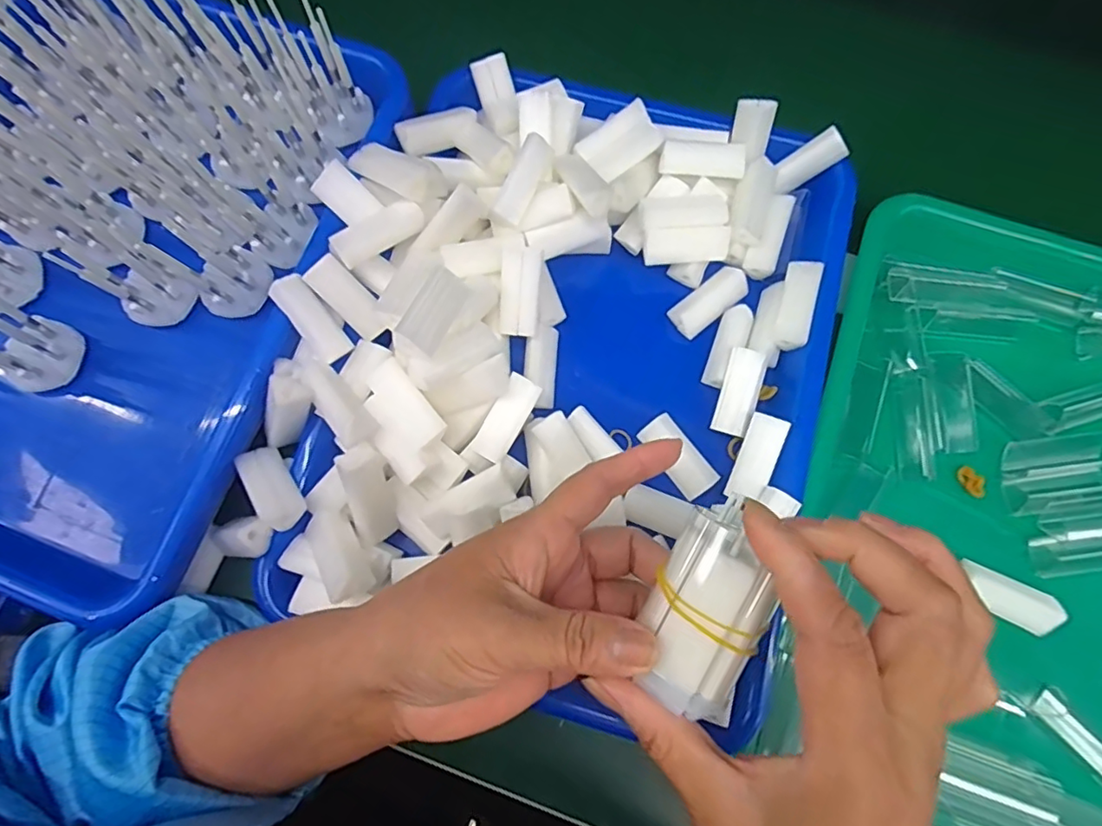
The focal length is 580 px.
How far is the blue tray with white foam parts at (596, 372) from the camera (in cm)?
30.5
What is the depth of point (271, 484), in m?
0.28
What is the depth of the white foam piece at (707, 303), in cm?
32.8
